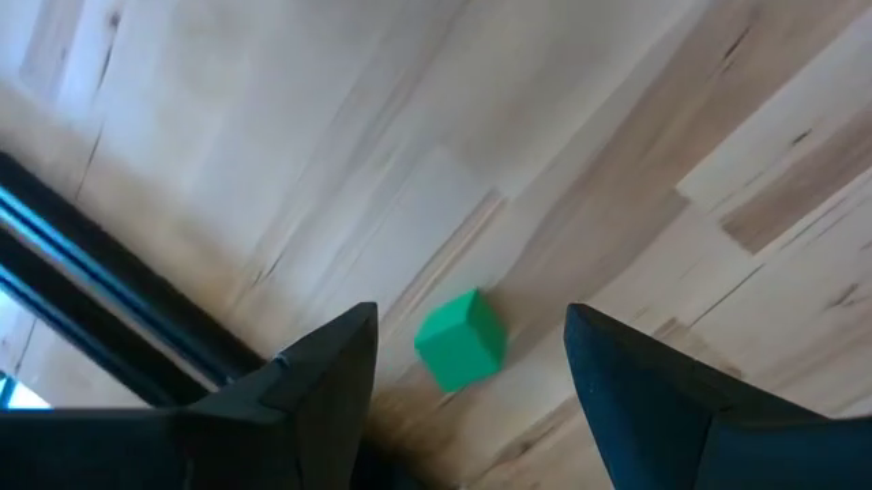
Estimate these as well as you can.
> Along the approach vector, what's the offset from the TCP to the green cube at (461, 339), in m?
Looks like 0.074 meters.
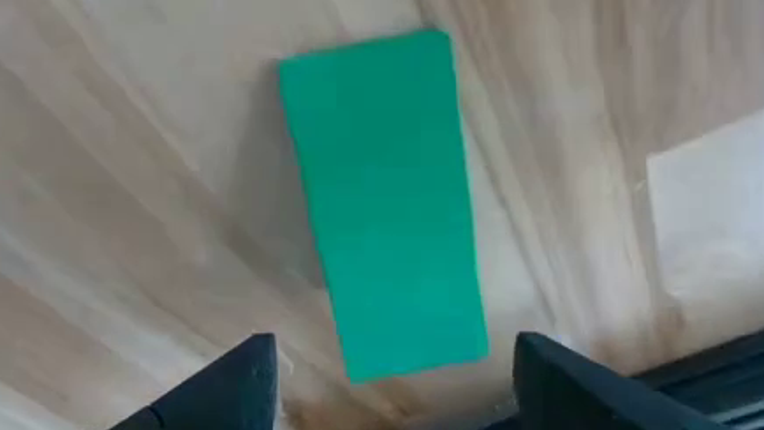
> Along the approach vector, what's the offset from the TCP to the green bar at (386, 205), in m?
Looks like 0.007 meters.
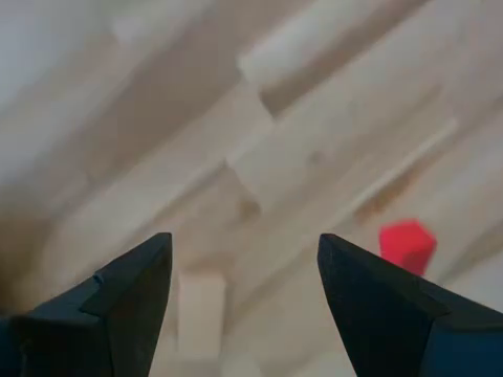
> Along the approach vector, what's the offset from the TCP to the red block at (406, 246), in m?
Looks like 0.131 meters.
